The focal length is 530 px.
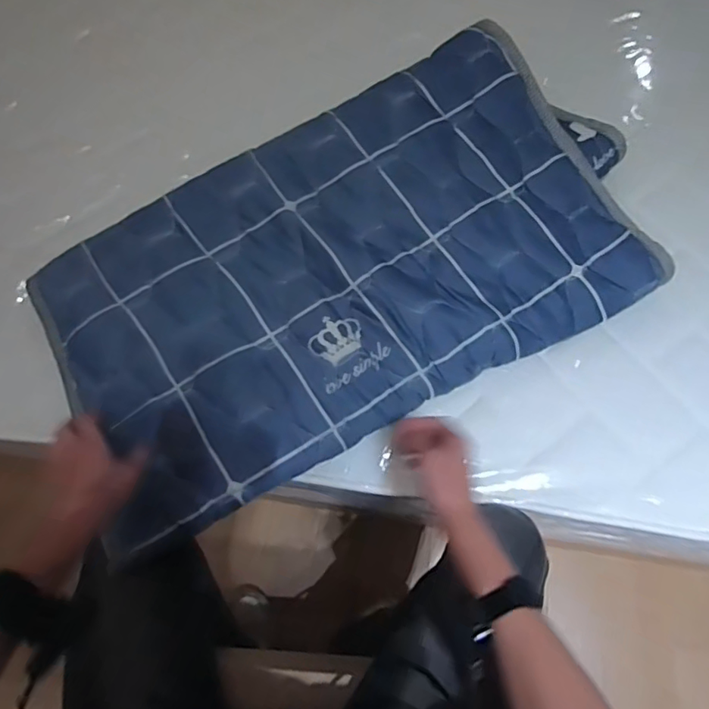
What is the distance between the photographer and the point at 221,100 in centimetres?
108.2

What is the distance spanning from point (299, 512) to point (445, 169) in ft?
2.70

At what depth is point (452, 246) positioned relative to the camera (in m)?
0.77

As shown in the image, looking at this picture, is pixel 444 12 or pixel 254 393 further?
pixel 444 12

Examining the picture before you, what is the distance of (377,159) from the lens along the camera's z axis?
30.78 inches

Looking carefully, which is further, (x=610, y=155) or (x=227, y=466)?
(x=610, y=155)

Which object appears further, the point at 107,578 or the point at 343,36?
the point at 343,36

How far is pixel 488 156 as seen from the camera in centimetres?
79.4

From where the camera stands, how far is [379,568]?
1.31 m

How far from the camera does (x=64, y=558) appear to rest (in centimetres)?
55.9

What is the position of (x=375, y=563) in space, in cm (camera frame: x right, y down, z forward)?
(4.6, 48.1, 130.2)

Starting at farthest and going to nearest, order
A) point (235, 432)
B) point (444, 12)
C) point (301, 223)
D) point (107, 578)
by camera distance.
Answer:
1. point (444, 12)
2. point (301, 223)
3. point (235, 432)
4. point (107, 578)

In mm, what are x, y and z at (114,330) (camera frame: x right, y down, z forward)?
(-342, -38, 745)

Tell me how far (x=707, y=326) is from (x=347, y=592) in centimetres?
92.0

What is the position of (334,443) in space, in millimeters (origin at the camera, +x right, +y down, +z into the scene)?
(-28, 112, 708)

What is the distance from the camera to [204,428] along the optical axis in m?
0.70

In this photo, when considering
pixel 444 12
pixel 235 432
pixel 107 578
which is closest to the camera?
pixel 107 578

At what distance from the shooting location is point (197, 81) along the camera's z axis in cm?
109.0

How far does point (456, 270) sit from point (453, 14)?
2.266 ft

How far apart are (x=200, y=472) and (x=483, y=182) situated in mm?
576

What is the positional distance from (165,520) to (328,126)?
23.98 inches

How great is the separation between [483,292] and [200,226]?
0.43 metres

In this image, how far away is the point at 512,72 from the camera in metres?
0.79
